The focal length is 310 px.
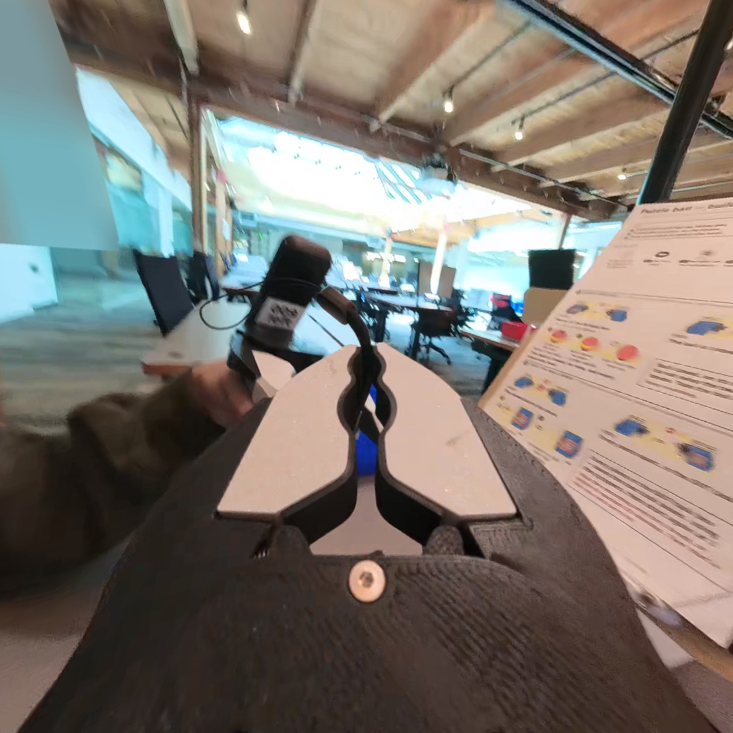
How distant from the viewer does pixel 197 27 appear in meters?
3.475

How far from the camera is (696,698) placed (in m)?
0.277

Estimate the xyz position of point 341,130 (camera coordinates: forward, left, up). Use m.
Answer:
(4.699, 0.376, 3.608)

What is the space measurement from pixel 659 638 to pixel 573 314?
373 millimetres

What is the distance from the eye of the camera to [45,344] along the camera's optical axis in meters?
2.899

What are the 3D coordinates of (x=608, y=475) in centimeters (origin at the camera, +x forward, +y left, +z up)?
(31.3, -24.6, -11.0)

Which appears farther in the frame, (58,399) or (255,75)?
(255,75)

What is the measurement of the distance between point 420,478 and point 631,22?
14.864 feet

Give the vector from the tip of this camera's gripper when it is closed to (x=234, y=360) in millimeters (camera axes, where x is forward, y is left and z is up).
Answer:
(61, 89, -4)

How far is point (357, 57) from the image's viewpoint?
3.675 meters

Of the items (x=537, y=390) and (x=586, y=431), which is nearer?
(x=586, y=431)

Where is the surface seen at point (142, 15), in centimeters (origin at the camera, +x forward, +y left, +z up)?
(337.5, 245.7, 385.2)

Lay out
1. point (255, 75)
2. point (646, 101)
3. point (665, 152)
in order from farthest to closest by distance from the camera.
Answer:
point (255, 75) → point (646, 101) → point (665, 152)

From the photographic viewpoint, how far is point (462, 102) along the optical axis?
4.266 m

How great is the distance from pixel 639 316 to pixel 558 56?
4.533m

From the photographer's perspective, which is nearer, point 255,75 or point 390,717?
point 390,717

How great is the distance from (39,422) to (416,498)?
8.330 feet

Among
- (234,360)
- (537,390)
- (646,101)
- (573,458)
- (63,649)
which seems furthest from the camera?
(646,101)

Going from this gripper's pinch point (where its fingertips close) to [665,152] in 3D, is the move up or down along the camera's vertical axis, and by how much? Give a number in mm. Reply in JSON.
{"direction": "up", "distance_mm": 412}

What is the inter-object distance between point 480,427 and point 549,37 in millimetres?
4733

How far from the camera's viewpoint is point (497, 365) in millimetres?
2590

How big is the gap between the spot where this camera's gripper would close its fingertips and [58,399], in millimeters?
2744

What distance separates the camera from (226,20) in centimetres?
332.1

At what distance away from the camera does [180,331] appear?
106.9 cm

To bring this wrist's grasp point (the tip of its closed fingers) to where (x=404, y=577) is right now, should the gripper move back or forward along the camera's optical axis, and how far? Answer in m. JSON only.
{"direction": "back", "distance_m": 0.094}

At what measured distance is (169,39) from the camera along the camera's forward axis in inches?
143.10
